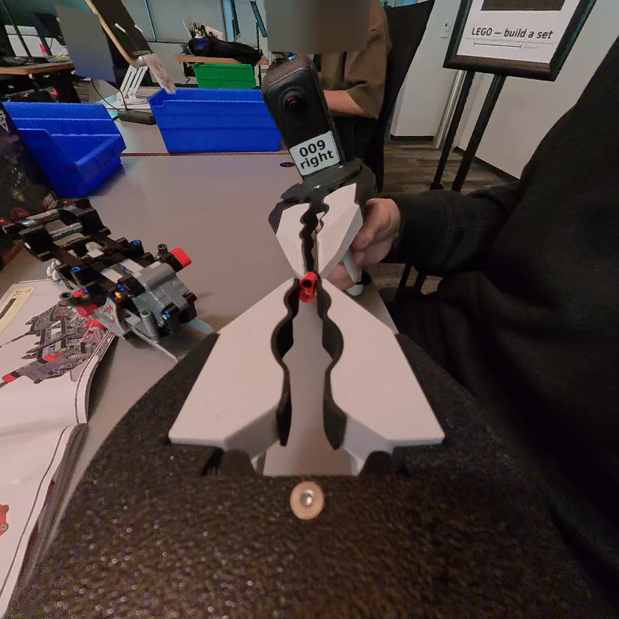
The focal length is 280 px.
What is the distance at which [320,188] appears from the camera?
22.9 cm

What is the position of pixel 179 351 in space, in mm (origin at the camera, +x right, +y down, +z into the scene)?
(-119, 38, 250)

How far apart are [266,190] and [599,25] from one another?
3055 millimetres

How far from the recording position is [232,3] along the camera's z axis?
3.06 m

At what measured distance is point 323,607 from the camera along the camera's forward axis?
39mm

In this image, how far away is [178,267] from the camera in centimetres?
20.6

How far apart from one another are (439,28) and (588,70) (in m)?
1.68

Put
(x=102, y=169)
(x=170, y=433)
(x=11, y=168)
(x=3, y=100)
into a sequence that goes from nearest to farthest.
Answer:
(x=170, y=433), (x=11, y=168), (x=102, y=169), (x=3, y=100)

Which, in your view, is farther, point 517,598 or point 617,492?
point 617,492

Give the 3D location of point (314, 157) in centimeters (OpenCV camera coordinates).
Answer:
(0.4, -14.1, 25.5)

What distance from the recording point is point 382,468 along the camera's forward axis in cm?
5.8

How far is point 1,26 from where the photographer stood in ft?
8.34

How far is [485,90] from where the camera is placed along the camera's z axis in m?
2.94

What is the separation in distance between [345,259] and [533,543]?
16.8 cm

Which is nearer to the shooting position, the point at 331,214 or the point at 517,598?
the point at 517,598

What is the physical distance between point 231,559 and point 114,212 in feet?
1.74

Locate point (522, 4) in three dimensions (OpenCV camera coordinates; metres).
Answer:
(0.399, -0.574, 0.519)

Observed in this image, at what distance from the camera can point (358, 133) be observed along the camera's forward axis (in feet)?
3.62

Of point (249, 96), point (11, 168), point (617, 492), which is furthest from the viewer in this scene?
point (249, 96)

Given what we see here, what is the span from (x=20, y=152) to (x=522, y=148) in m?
3.47

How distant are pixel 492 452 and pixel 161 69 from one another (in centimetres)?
148.7

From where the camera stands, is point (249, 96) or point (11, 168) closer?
point (11, 168)

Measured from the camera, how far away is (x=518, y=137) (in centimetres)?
259.3
